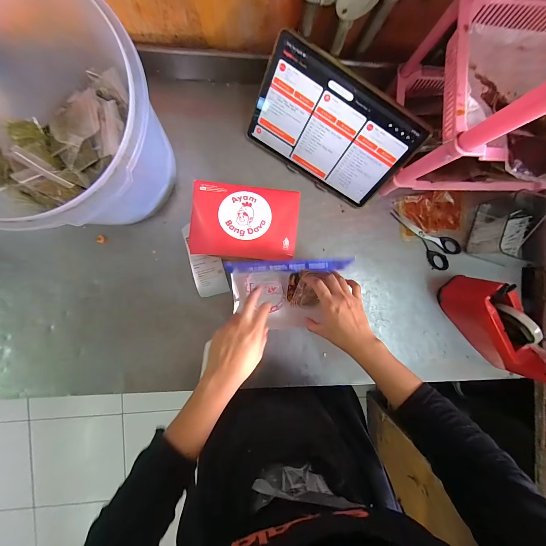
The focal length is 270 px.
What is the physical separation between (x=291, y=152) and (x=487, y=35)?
0.30 m

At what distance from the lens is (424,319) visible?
0.53 metres

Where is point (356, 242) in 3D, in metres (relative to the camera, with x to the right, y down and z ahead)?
(0.162, -0.059, 0.518)

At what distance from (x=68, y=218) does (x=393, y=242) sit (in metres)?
0.51

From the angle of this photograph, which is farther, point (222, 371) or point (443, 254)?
point (443, 254)

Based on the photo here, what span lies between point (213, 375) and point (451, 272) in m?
0.49

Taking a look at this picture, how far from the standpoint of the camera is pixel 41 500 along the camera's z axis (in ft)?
4.93

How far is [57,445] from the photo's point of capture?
1659 mm

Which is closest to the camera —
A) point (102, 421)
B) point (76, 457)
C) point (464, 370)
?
point (464, 370)

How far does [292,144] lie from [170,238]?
0.910 feet

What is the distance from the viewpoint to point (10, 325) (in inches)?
19.11

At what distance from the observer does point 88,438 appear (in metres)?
1.84

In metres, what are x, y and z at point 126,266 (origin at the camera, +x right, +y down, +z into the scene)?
(-0.270, -0.012, 0.489)

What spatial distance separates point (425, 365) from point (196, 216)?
511mm

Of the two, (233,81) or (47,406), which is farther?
(47,406)

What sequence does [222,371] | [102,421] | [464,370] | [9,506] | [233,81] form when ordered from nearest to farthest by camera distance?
1. [222,371]
2. [233,81]
3. [464,370]
4. [9,506]
5. [102,421]

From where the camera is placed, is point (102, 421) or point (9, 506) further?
point (102, 421)

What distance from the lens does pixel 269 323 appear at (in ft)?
1.65

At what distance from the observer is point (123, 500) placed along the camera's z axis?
295mm

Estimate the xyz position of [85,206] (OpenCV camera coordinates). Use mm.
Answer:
(-184, -66, 262)

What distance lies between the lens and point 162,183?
0.42 metres

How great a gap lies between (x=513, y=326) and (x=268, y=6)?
62.7cm

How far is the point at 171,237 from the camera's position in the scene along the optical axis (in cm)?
49.5
